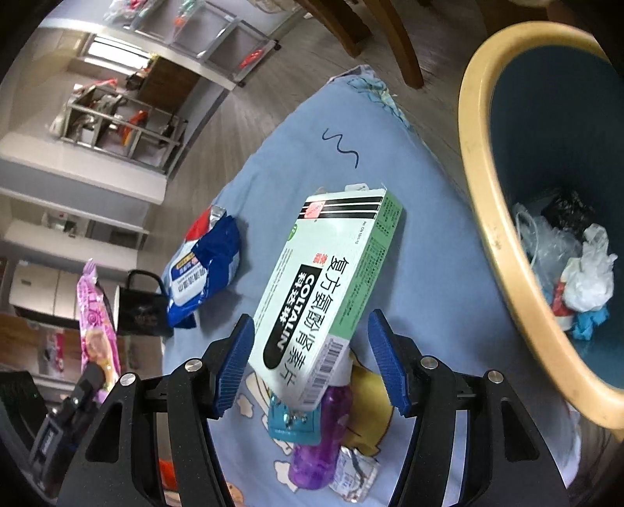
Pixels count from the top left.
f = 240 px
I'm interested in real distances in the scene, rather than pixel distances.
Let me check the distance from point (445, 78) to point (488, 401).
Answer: The segment joining point (445, 78) and point (488, 401) has a length of 22.5 inches.
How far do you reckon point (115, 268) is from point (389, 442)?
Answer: The straight-line distance between point (115, 268) and point (389, 442) is 118.7 inches.
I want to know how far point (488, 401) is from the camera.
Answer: Point (488, 401) sits 1.9 inches from the camera.
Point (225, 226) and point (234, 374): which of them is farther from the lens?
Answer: Of the two, point (225, 226) and point (234, 374), the farther is point (225, 226).
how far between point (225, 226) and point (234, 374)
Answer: Point (225, 226) and point (234, 374) sit about 6.9 inches from each other.
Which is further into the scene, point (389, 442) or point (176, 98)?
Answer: For point (389, 442) versus point (176, 98), the deeper object is point (176, 98).
